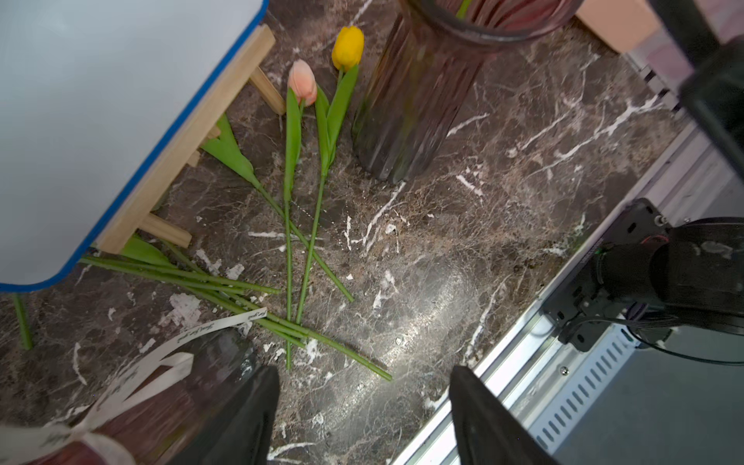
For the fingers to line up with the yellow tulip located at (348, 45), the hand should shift 0.017 m left.
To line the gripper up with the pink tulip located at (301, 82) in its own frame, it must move 0.096 m up.
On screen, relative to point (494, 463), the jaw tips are higher.
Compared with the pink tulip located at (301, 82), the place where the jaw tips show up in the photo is lower.
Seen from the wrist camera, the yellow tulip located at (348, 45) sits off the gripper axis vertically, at 0.132 m up.
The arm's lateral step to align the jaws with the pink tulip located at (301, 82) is 0.069 m left.
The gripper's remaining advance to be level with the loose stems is 0.172 m.
